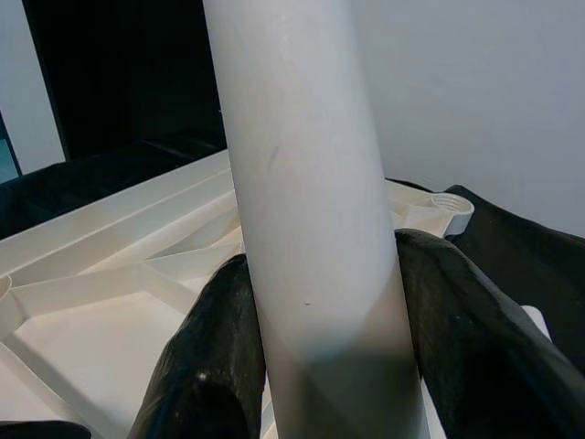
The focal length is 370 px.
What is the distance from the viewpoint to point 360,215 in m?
0.07

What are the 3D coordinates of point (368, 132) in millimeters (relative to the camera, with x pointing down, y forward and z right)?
(-17, 77, 16)

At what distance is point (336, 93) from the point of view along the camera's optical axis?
0.07 m

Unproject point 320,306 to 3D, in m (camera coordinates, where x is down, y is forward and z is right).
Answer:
(0.018, 0.071, 0.005)

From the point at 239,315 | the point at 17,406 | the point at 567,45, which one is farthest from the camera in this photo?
the point at 567,45

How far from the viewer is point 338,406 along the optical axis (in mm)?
72

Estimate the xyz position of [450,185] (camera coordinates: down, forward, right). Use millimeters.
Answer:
(-46, 577, 245)

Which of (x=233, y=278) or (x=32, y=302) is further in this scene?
(x=32, y=302)

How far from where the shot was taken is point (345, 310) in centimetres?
7.1

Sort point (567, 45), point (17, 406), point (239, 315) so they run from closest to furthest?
1. point (239, 315)
2. point (17, 406)
3. point (567, 45)

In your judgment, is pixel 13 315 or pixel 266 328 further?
pixel 13 315

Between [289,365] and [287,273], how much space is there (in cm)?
1.9

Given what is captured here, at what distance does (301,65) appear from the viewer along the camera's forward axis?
0.233ft

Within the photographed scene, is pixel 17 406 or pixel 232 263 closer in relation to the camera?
pixel 232 263

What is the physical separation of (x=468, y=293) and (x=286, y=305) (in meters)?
0.03

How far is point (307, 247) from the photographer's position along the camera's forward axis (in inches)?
2.82

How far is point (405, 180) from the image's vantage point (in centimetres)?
60.9

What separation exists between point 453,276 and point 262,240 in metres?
0.04

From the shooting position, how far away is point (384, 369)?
7.3 centimetres

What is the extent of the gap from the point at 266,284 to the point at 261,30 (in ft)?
0.17

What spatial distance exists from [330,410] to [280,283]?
2.7cm

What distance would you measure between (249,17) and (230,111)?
1.8cm

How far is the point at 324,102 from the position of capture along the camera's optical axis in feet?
0.24
